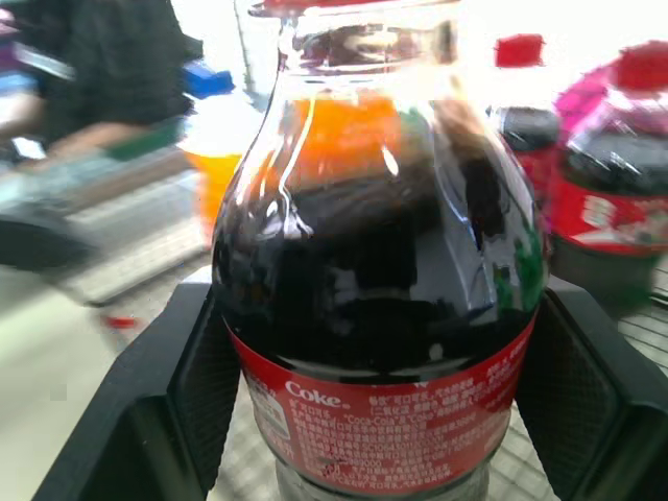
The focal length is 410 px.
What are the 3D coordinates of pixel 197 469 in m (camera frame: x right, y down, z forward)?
(-0.021, 0.034, 0.064)

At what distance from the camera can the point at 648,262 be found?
0.700 ft

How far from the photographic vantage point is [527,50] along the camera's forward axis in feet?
0.735

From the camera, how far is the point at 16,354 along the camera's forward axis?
0.300 metres

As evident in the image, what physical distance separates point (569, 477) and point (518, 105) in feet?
0.736

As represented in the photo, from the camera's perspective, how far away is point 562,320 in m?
0.068

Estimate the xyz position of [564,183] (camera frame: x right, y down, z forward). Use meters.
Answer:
(0.120, -0.035, 0.210)

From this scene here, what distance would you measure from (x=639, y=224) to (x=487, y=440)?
183 millimetres

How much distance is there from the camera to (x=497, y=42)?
0.227 meters

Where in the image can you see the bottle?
[381,261]

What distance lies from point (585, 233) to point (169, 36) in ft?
3.180

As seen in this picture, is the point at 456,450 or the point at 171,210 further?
the point at 171,210

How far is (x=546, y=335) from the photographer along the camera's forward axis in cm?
7.1

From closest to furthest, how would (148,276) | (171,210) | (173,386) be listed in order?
(173,386) < (148,276) < (171,210)

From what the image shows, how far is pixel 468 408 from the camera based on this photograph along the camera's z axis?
0.060m

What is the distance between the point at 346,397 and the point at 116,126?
3.310ft

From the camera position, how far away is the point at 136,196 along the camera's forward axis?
408 mm

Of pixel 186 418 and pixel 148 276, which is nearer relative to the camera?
pixel 186 418
